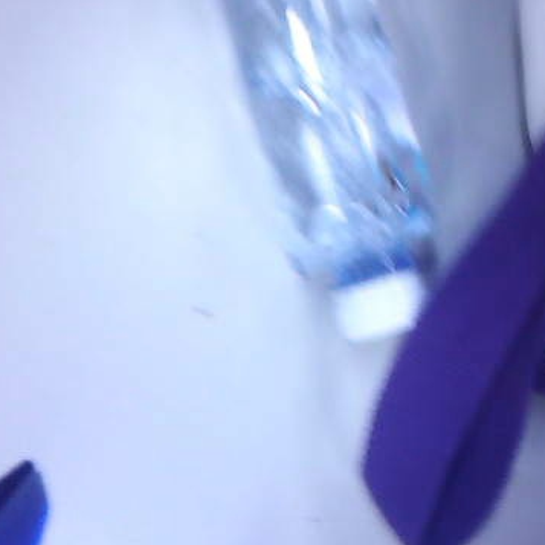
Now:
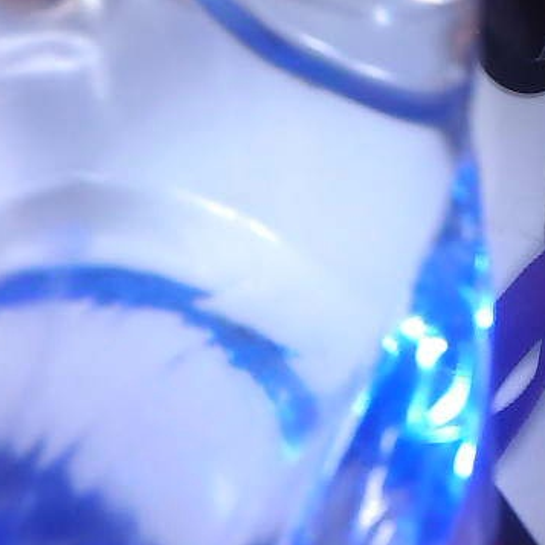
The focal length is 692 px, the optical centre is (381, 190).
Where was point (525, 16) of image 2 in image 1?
out of view
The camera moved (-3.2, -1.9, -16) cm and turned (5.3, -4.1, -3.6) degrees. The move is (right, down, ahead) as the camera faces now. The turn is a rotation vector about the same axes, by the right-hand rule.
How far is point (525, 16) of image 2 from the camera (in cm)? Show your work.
Same point in image 1: out of view, so can't triangulate
Depth ≈ 44.7 cm
